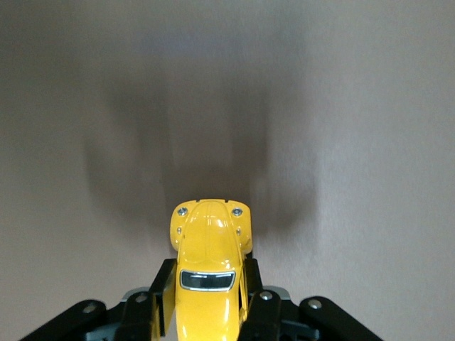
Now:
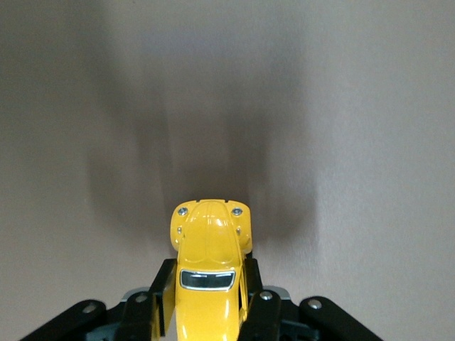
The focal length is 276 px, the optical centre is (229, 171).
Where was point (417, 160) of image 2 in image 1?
[411, 330]
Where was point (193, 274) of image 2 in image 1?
moved
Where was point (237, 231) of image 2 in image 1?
moved
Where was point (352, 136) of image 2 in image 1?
[353, 305]
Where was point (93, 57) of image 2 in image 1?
[120, 221]
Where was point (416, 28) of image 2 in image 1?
[413, 223]
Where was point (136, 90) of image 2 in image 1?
[159, 252]
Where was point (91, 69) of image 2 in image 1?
[118, 231]
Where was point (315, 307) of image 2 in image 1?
on the gripper
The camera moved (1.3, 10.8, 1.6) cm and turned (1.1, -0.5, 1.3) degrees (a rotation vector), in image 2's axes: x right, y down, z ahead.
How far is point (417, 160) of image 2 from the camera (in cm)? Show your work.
Match in image 1: (411, 330)
Lens distortion: small
Without the rotation = (411, 330) rotated by (-1.1, 0.5, -1.3) degrees = (420, 334)
Disparity in y = 334 − 160 = 174 px
Pixels from centre = 334 − 171 = 163 px
Depth = (focal length × move down − pixels from centre × move ahead) ÷ disparity = (276 × 10.8 − 163 × 1.6) ÷ 174 = (2980.8 − 260.8) ÷ 174 = 2720 ÷ 174 = 15.6 cm
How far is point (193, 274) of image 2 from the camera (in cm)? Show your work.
Match in image 1: it moved, so can't triangulate
Depth by eye ≈ 12.9 cm
